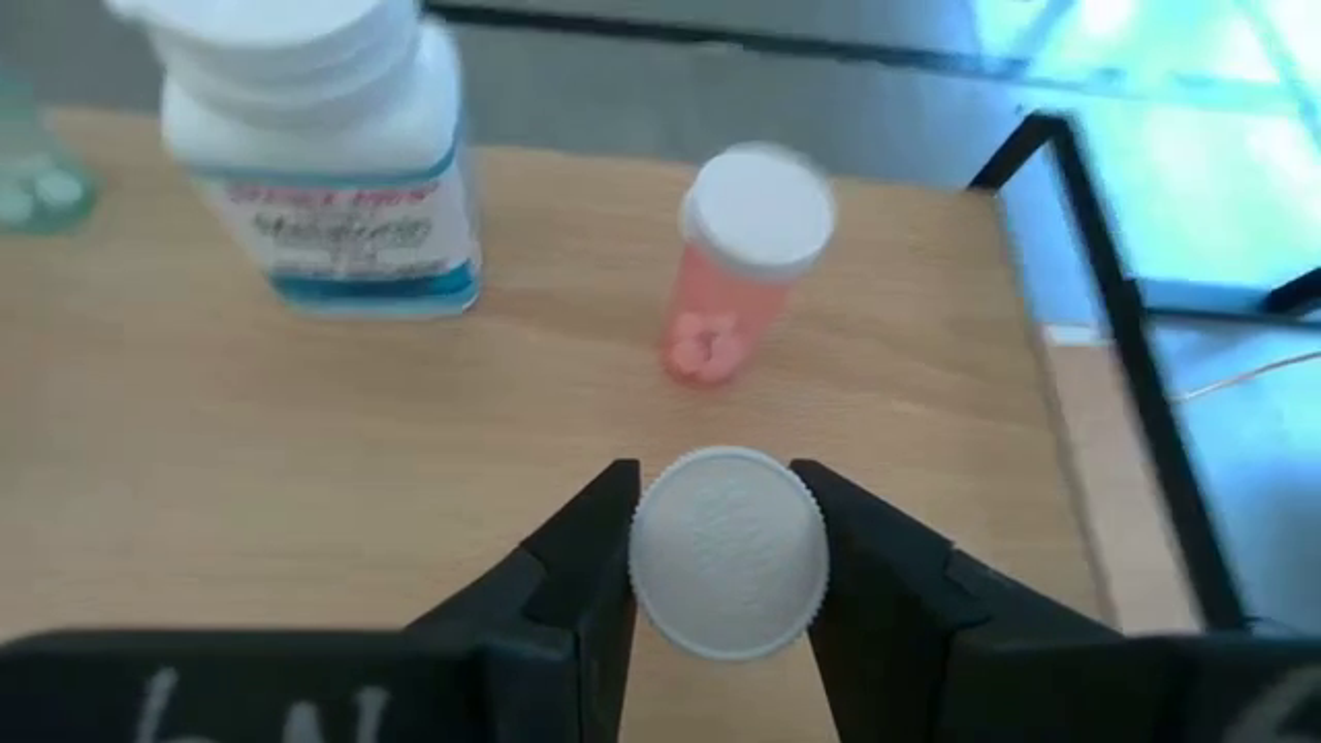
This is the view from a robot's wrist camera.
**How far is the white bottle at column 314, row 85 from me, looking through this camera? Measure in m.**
0.108 m

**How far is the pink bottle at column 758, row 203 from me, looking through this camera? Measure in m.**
0.120 m

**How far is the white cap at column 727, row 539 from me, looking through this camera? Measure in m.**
0.089 m

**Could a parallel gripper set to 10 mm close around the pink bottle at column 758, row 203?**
nope

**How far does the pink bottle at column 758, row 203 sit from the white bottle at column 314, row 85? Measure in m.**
0.077 m

